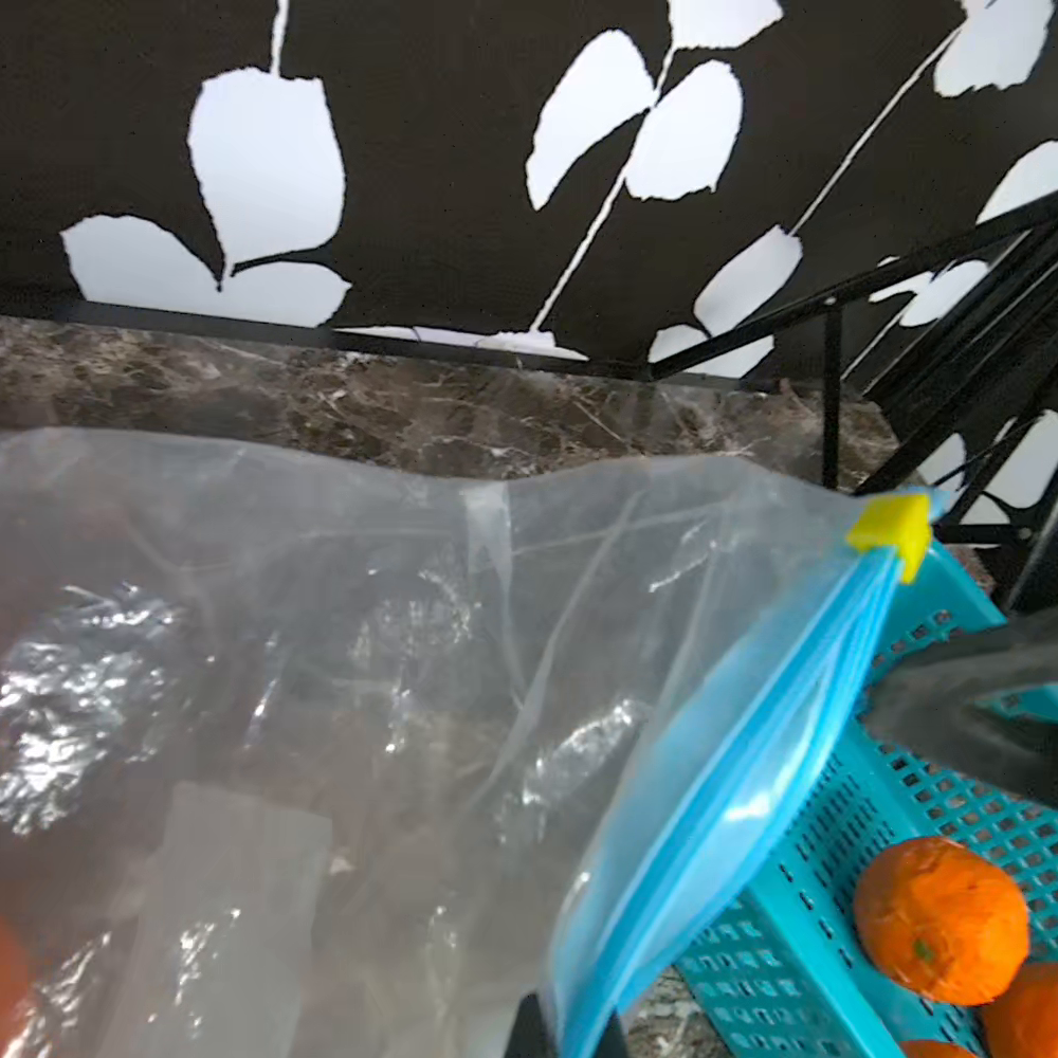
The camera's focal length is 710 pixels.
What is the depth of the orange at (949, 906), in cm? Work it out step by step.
Physical size ≈ 6.6 cm
Opposite edges: (902, 985), (979, 857)
Size in pixels = √((979 − 902)² + (985 − 857)²) = 149 px
Depth = focal length × physical size ÷ size in pixels = 710 × 6.6 ÷ 149 = 31.4 cm
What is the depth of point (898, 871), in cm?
33.6
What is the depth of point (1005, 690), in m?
0.118
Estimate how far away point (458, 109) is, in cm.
35.8
